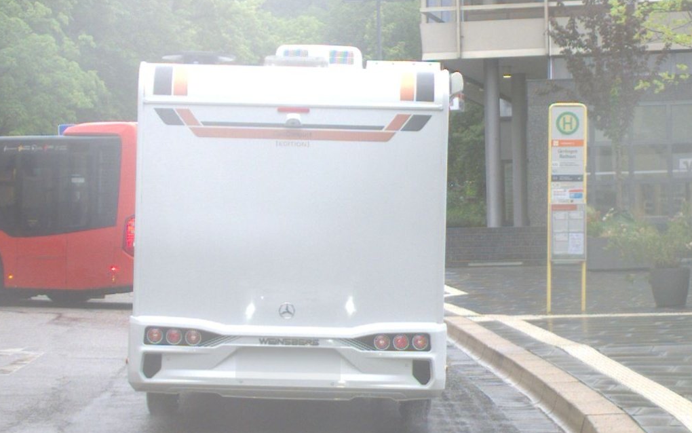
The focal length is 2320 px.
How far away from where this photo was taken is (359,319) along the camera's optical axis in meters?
16.1

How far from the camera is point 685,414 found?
16993mm

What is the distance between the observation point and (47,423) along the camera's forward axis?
17.2 metres

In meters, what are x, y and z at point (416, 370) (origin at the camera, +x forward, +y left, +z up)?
(16.09, -0.48, -1.06)

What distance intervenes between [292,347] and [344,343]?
1.19 feet

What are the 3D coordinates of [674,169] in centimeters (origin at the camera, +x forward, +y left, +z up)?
(6017, -851, 121)

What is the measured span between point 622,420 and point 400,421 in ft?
11.6

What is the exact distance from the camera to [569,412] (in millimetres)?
18730

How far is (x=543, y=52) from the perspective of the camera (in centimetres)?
6686

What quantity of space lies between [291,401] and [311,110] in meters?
2.00

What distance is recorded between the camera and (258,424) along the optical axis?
1609 centimetres

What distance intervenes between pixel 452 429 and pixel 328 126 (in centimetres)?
246

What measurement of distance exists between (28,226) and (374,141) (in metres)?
23.8

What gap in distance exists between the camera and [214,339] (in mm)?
16000

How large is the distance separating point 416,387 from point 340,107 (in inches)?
78.5

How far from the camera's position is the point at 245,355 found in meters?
16.1

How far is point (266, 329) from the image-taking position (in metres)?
16.1

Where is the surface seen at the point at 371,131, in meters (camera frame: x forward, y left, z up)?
(16.12, -0.18, 0.59)
